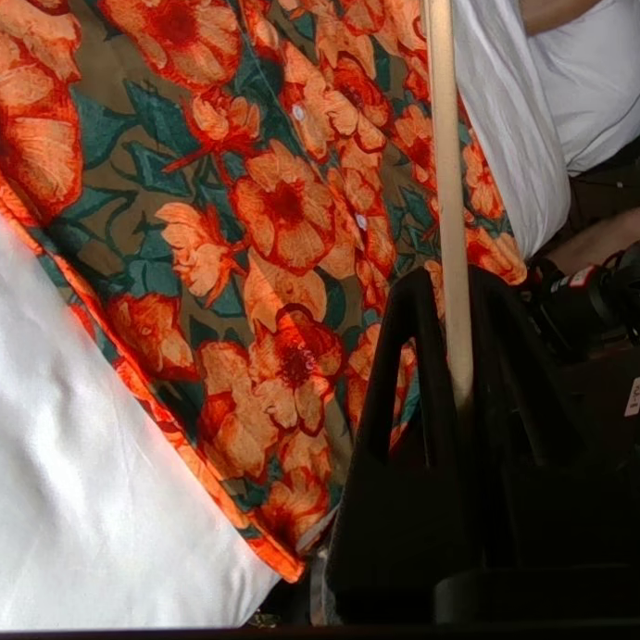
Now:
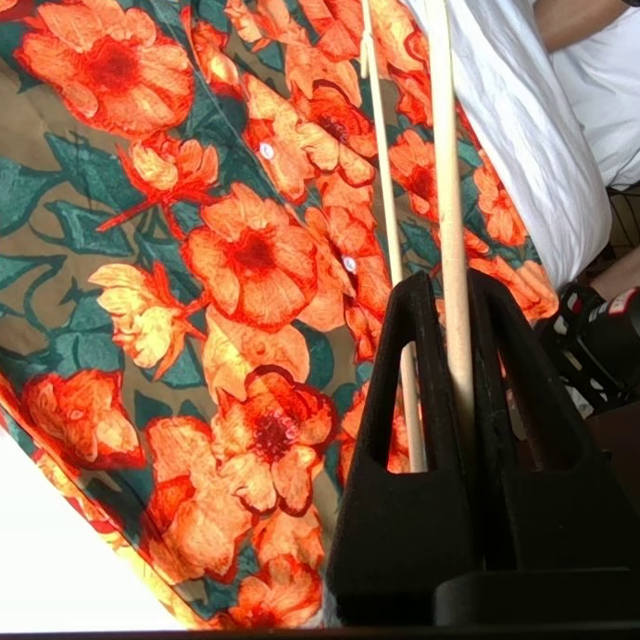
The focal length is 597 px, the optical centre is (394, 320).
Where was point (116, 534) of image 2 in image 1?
[178, 434]
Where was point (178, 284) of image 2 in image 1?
[226, 226]
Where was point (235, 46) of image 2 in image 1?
[276, 13]
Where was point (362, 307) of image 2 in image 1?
[369, 260]
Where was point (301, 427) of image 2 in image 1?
[318, 360]
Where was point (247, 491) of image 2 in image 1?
[275, 410]
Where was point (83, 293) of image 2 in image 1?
[151, 226]
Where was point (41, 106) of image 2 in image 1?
[122, 55]
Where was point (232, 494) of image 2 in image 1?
[263, 411]
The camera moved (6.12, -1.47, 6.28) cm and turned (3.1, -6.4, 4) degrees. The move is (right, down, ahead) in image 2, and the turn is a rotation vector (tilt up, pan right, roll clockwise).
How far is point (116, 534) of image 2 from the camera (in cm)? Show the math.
In image 1: (178, 434)
Lens distortion: small
With the camera's turn undone = (178, 434) rotated by (-3.1, 6.4, -4) degrees = (258, 476)
Parallax in x = 258 - 116 = 142 px
Pixels from centre = 258 - 394 = -136 px
Depth = (focal length * move right - pixels from centre * move ahead) / parallax = (597 * 6.12 - (-136) * 6.28) / 142 = (3653.64 - (-854.08)) / 142 = 4507.72 / 142 = 31.7 cm
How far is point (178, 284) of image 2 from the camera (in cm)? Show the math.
In image 1: (226, 226)
Lens distortion: small
With the camera's turn undone = (226, 226) rotated by (-3.1, 6.4, -4) degrees = (292, 270)
Parallax in x = 292 - 178 = 114 px
Pixels from centre = 292 - 394 = -102 px
Depth = (focal length * move right - pixels from centre * move ahead) / parallax = (597 * 6.12 - (-102) * 6.28) / 114 = (3653.64 - (-640.56)) / 114 = 4294.2 / 114 = 37.7 cm
